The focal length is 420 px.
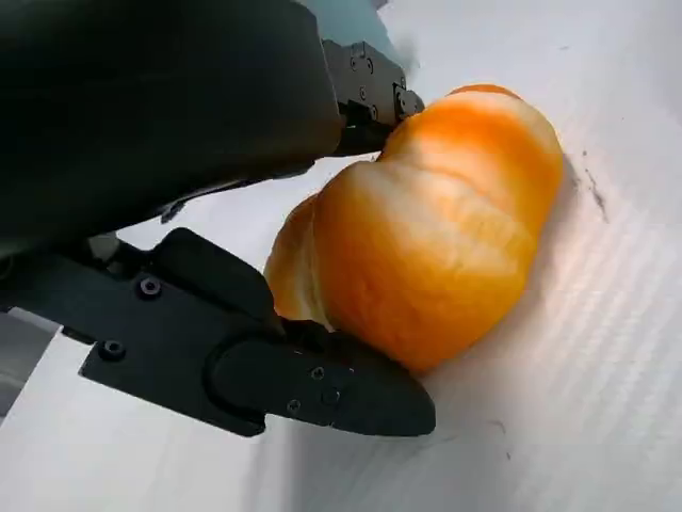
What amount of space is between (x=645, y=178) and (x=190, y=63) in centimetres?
11.5

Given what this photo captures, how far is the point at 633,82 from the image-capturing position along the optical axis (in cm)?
13.4

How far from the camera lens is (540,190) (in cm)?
11.2

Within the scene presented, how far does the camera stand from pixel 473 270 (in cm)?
9.7

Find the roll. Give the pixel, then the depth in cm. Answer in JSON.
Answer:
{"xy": [426, 245], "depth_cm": 9.6}

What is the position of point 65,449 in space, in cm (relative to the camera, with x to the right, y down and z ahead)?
(-20.1, 13.8, 29.6)

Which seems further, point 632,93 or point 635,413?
point 632,93

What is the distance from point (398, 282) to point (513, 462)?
0.05m

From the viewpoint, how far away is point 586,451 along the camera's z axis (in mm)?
85

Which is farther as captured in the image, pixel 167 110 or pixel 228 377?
pixel 228 377

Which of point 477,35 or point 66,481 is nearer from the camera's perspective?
point 477,35

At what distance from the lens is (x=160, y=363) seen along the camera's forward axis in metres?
0.08

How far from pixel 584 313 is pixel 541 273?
0.02 m

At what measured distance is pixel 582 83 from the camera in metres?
0.15

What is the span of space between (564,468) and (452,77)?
0.621 ft

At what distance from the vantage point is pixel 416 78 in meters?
0.24

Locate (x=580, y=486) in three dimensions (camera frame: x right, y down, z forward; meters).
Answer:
(0.046, 0.046, 0.083)

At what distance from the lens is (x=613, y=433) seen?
3.30 inches
